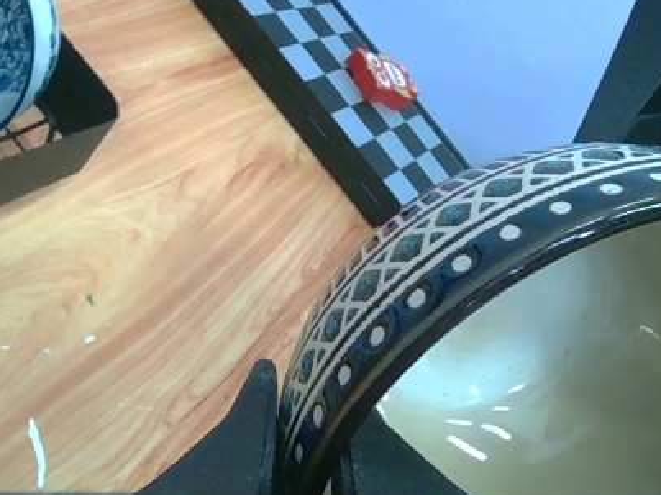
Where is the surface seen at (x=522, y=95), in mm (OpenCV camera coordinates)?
(199, -157, 752)

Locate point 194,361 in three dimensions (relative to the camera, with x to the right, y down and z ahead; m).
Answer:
(-0.082, 0.069, 0.423)

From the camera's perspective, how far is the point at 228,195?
1.717 ft

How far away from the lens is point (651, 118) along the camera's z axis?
18.7 centimetres

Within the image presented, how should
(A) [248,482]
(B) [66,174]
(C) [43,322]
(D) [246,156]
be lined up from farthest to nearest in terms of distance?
(D) [246,156] → (B) [66,174] → (C) [43,322] → (A) [248,482]

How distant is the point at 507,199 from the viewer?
100 millimetres

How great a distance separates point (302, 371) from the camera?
10.7 cm

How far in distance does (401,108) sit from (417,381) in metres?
0.578

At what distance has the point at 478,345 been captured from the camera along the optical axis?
0.149 m

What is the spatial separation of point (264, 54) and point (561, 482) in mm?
518

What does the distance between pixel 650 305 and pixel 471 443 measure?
4.6cm

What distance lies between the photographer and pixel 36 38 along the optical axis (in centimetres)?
33.3

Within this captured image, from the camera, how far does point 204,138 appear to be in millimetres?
542

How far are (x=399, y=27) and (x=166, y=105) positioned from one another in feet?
1.102

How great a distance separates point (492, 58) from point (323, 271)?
13.32 inches

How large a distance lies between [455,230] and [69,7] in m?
0.501

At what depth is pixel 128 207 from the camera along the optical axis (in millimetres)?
454

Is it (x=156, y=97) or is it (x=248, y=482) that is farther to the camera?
(x=156, y=97)

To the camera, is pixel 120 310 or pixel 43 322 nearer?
pixel 43 322

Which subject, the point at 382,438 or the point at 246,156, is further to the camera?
the point at 246,156

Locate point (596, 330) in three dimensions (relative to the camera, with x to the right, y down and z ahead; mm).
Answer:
(56, 18, 150)

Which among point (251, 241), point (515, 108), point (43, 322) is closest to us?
point (43, 322)

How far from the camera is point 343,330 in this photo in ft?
0.332
